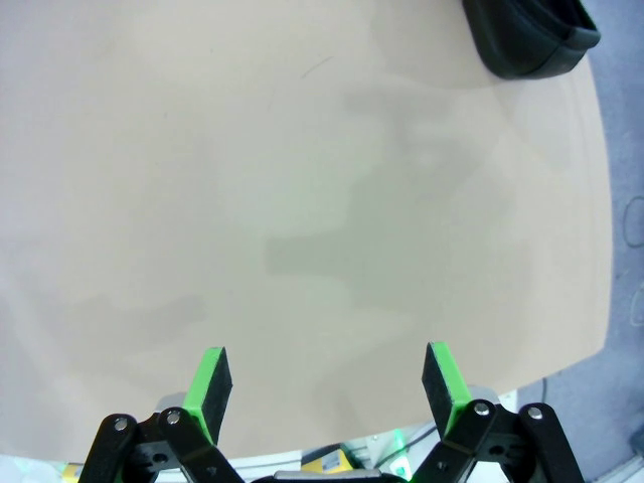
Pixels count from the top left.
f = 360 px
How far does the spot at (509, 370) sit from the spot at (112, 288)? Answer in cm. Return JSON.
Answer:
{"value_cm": 38.6}
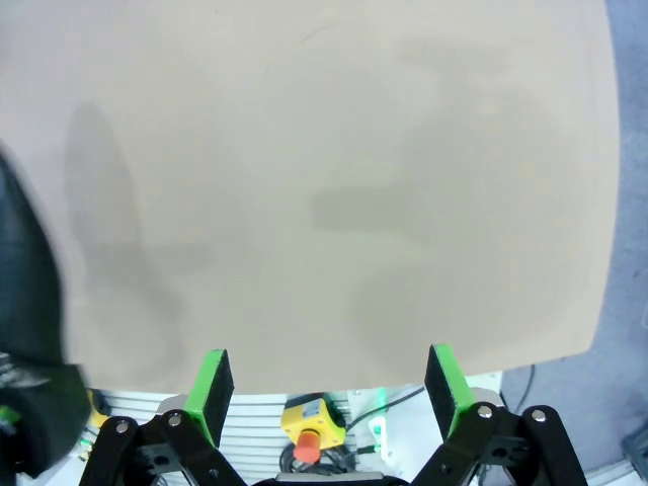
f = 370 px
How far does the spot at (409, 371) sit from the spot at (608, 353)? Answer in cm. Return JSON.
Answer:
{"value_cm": 168.0}
